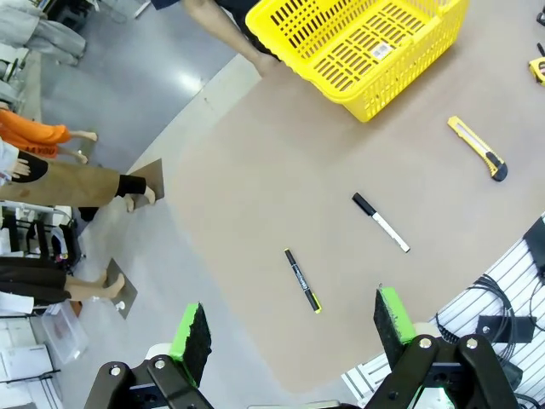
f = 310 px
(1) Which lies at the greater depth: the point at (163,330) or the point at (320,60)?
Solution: the point at (163,330)
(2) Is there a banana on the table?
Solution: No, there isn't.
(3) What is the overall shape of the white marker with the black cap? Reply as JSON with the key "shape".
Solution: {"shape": "long thin cylinder"}
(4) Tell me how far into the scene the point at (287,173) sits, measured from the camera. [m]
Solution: approx. 0.602 m
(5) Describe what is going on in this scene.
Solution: A robot gripper with black and green fingertips is held over a tan table with a yellow plastic basket, a yellow utility knife and a couple of pens or markers on it. Someone's hand is near the basket at the top. Other people and cluttered equipment can be seen on the left, past the edge of the table.
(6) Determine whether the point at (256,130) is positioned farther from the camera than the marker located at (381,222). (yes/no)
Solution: yes
